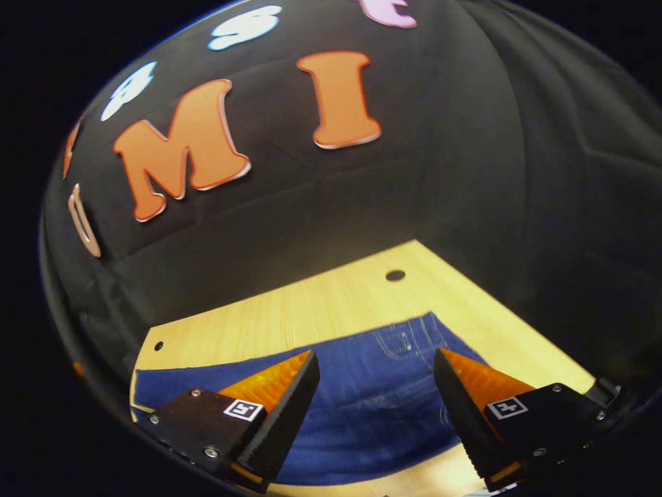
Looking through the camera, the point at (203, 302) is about 26.4 inches away.
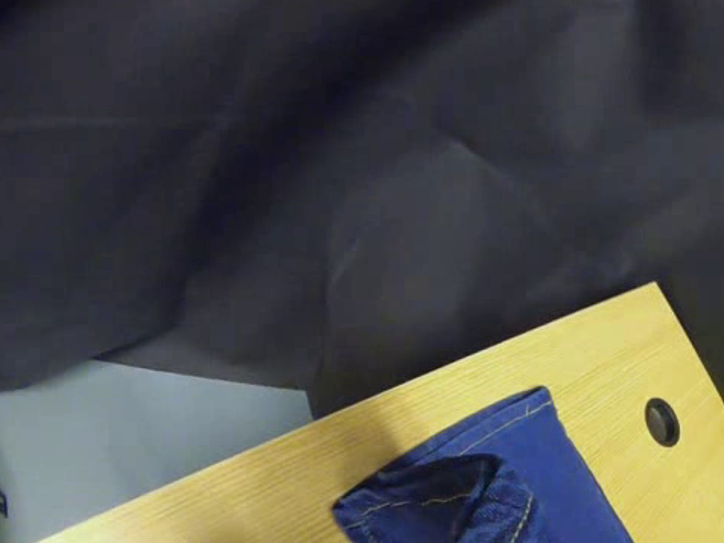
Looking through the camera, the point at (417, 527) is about 10.4 inches away.
